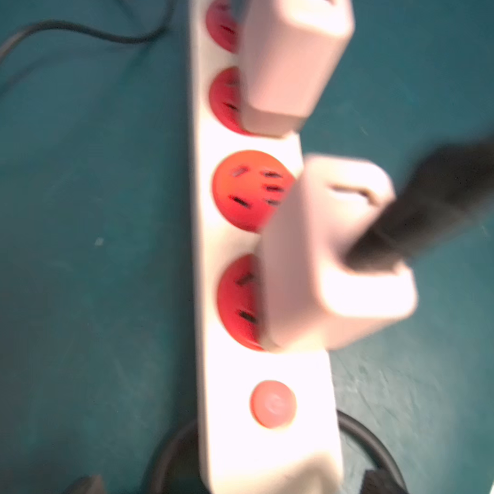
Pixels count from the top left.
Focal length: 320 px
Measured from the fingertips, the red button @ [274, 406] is 0.022 meters away.
